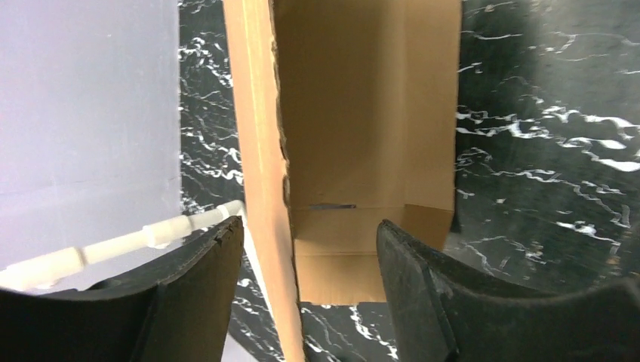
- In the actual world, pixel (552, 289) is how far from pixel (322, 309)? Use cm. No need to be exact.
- 32 centimeters
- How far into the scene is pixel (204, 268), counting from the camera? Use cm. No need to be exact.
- 10 centimeters
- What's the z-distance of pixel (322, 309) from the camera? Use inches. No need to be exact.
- 21 inches
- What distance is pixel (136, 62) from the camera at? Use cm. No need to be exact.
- 59 centimeters
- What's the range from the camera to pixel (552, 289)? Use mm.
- 323 millimeters
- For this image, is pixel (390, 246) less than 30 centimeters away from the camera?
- yep
